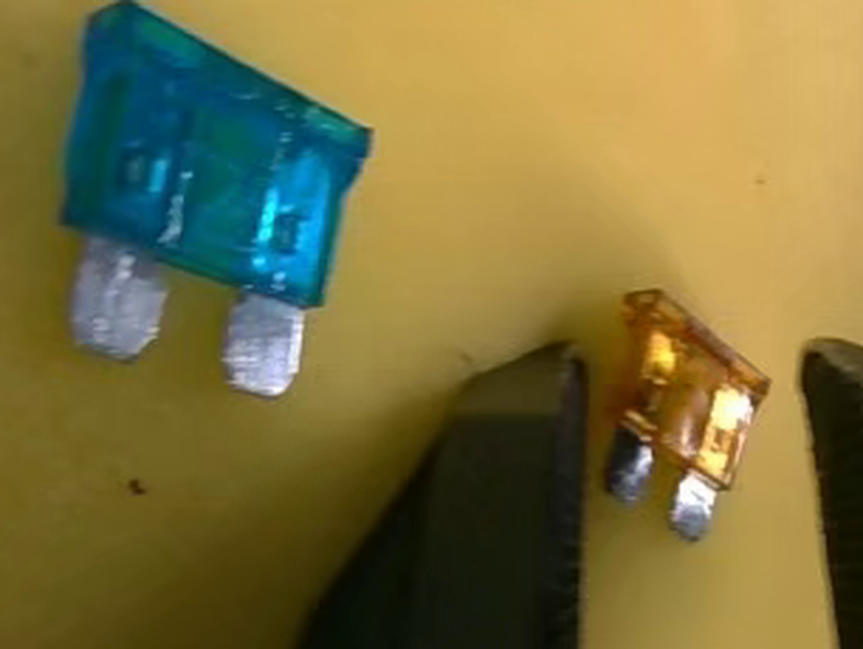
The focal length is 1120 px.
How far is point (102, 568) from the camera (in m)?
0.062
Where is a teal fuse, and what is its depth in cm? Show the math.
Pixel: (204, 167)
Edge pixels: (65, 162), (335, 245)
Apparent size = √((335 − 65)² + (245 − 162)²) = 282 px
True size ≈ 1.8 cm
Distance from the camera = focal length × true size ÷ apparent size = 1120 × 1.8 ÷ 282 = 7.1 cm
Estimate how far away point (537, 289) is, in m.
0.096
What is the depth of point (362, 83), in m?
0.085
